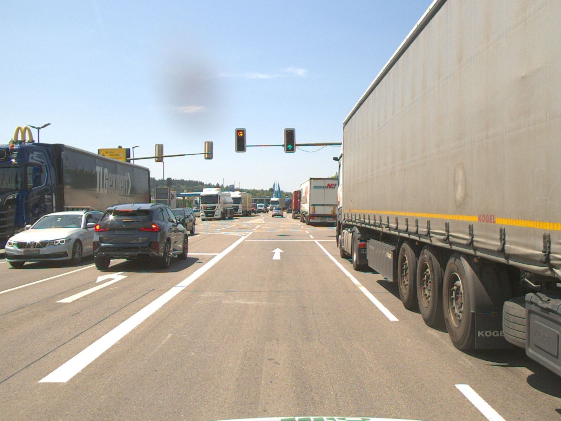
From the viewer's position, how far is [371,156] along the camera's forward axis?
1195cm

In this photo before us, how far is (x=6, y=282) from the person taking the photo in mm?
12594

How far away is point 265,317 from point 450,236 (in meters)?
2.98

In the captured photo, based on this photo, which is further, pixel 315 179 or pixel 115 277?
pixel 315 179

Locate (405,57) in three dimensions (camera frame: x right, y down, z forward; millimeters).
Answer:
(1944, -2258, 8718)

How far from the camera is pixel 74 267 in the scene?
608 inches

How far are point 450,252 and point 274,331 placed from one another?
7.88 ft

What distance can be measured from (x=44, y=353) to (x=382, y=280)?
26.0ft

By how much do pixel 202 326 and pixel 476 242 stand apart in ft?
12.2

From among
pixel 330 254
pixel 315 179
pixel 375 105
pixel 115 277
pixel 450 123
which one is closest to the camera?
pixel 450 123

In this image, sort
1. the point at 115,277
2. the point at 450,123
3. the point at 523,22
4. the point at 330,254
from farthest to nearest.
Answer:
the point at 330,254 > the point at 115,277 > the point at 450,123 > the point at 523,22

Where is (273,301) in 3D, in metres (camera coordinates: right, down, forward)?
(-0.12, 1.48, 9.68)

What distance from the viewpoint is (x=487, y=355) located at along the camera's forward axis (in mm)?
5448

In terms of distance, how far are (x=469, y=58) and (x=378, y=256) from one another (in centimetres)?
609

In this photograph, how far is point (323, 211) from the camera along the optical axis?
157 feet

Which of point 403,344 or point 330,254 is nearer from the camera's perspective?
point 403,344

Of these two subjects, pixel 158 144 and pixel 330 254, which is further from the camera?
pixel 158 144

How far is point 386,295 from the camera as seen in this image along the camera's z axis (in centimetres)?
1035

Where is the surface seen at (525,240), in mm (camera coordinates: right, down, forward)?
(1958, 228, 4484)

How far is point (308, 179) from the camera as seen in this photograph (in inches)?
1906

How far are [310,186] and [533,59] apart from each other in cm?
4328

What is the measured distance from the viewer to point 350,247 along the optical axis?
51.3 feet

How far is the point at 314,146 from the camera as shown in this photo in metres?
33.3
